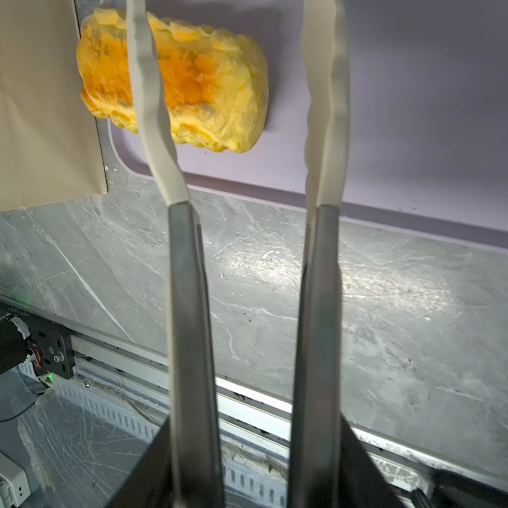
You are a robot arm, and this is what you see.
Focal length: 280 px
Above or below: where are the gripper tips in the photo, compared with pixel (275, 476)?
Above
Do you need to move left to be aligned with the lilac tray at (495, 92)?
No
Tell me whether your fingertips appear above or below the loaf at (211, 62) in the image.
Below
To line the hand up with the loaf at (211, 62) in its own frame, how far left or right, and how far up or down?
Left: 0.8 inches, up: 4.0 inches
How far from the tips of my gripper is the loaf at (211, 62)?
Approx. 6.3 inches
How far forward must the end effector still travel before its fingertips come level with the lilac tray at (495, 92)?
Approx. 3.9 inches
